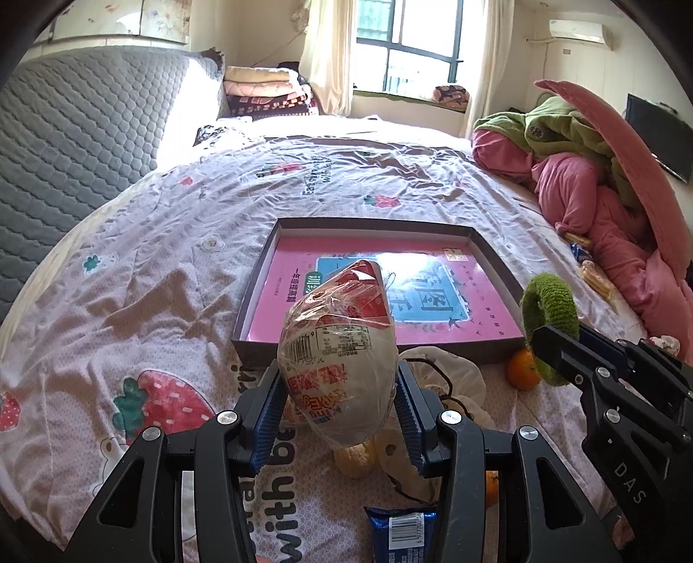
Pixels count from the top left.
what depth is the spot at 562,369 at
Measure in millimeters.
Estimated at 92 mm.

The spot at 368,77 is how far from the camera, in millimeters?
Close to 2470 mm.

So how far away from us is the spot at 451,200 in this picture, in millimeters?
Depth: 528 mm.

